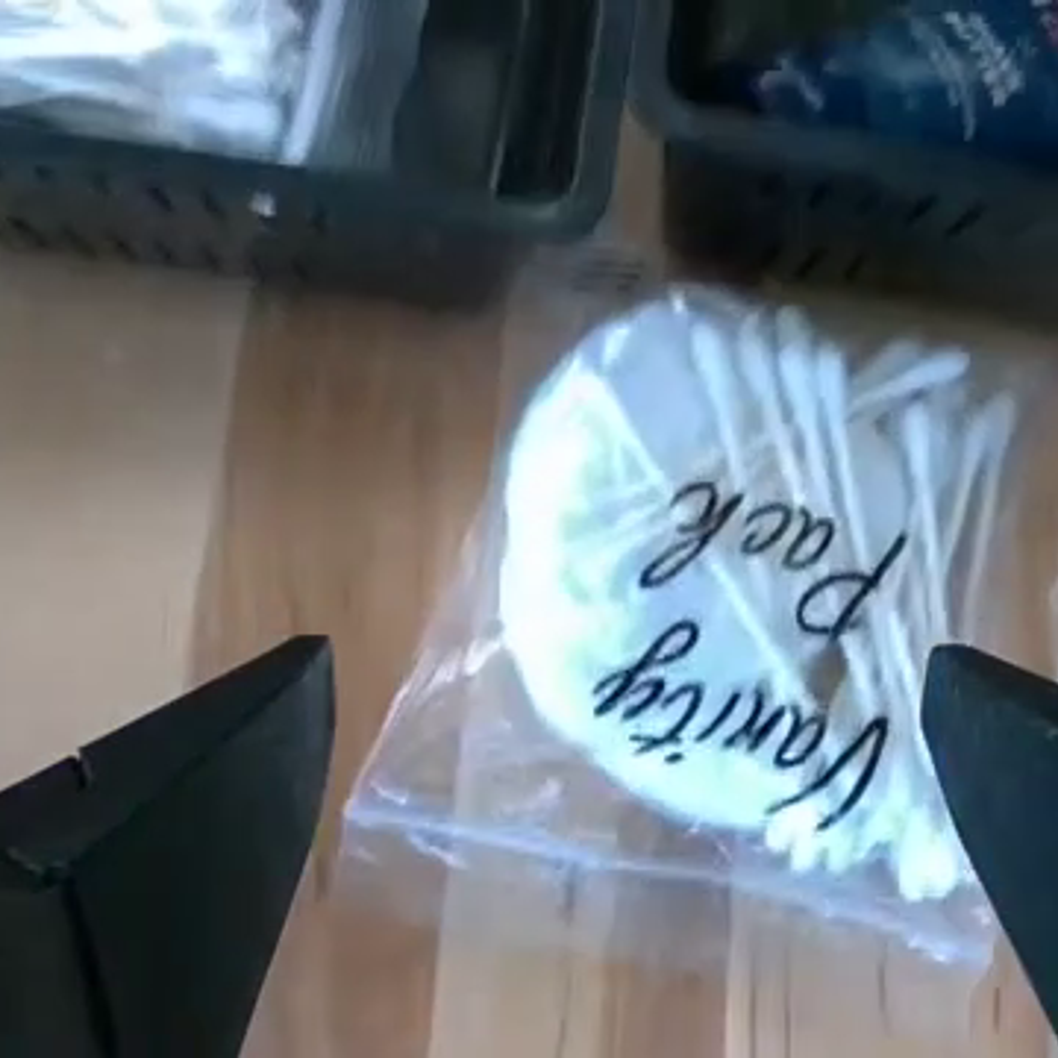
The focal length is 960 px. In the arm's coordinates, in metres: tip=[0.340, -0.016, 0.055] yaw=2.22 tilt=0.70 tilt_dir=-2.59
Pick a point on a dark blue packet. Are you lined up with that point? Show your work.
Dark blue packet: at (1053, 83)
Where the gripper would land, going straight down: (614, 731)
Offset right in the image ≈ 0.076 m
Offset up in the image ≈ 0.107 m
Image right, in the arm's axes = (cos(yaw), sin(yaw)) = (cos(2.22), sin(2.22)) = (-0.605, 0.797)
Image up, in the arm's axes = (-sin(yaw), cos(yaw)) = (-0.797, -0.605)
Move = offset right × image right + offset up × image up = 0.076 × (-0.605, 0.797) + 0.107 × (-0.797, -0.605) = (-0.131, -0.004) m
New position = tip + move = (0.340, -0.016) + (-0.131, -0.004) = (0.209, -0.020) m
Length of the move = √((-0.131)² + (-0.004)²) = 0.131 m
Lined up (within 0.02 m)? 0.131 ≥ 0.02, so no
